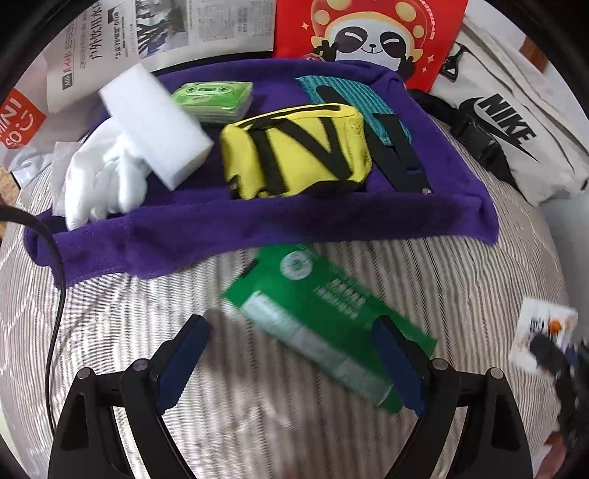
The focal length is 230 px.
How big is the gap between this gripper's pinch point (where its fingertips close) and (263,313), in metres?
0.021

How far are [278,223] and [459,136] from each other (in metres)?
0.295

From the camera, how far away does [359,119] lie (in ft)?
0.438

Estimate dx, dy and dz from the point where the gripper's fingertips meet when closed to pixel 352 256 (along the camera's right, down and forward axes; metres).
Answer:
(0.038, -0.034, 0.004)

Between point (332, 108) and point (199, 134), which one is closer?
point (199, 134)

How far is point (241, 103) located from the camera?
0.153 meters

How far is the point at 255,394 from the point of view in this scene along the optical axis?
0.101 meters

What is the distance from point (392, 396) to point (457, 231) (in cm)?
13.2

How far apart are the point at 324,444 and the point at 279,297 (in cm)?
9.0

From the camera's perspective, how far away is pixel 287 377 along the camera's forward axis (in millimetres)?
107

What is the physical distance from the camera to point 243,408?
3.85 inches

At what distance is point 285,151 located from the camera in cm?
12.7

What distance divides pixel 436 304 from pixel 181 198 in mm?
187

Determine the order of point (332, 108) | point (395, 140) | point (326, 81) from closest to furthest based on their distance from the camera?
point (332, 108)
point (395, 140)
point (326, 81)

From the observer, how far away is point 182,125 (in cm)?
9.5

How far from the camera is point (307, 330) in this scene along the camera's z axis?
11.5cm

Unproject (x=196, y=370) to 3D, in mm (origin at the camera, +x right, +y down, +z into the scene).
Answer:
(-51, 62, 104)

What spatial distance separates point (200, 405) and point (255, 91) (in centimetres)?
27.3

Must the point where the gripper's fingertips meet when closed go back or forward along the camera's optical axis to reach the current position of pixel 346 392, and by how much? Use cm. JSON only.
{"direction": "back", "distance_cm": 2.6}

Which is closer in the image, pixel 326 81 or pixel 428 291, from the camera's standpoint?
pixel 428 291

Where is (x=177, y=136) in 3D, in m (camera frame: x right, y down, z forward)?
(-0.059, -0.062, 0.095)

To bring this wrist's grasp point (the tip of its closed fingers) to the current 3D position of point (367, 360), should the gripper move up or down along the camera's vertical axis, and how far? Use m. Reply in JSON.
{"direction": "down", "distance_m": 0.024}

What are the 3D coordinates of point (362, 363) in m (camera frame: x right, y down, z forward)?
(0.040, 0.060, 0.110)

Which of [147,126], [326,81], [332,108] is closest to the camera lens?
[147,126]

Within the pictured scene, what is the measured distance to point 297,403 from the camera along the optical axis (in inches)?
3.98

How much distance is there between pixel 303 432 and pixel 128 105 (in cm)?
20.3

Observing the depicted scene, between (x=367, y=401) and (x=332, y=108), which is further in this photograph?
(x=332, y=108)
